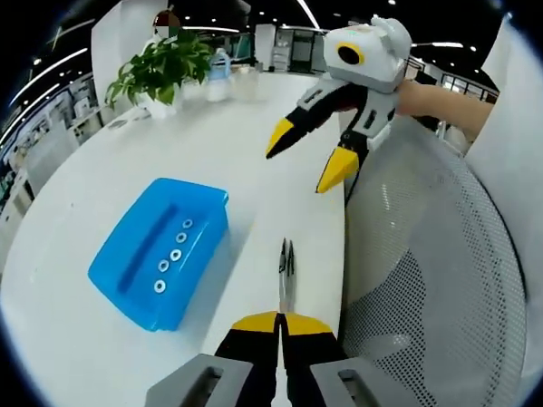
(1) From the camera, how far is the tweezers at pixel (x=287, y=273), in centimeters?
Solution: The camera is 20.5 centimeters from the tweezers at pixel (x=287, y=273).
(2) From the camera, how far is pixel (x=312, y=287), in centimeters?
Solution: The camera is 19.2 centimeters from pixel (x=312, y=287).
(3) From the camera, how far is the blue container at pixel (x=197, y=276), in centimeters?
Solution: The camera is 18.6 centimeters from the blue container at pixel (x=197, y=276).
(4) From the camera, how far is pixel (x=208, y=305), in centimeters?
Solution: The camera is 17.4 centimeters from pixel (x=208, y=305).
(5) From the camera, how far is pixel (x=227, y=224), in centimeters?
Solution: The camera is 24.1 centimeters from pixel (x=227, y=224).
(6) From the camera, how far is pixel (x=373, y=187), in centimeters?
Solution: The camera is 27.8 centimeters from pixel (x=373, y=187).
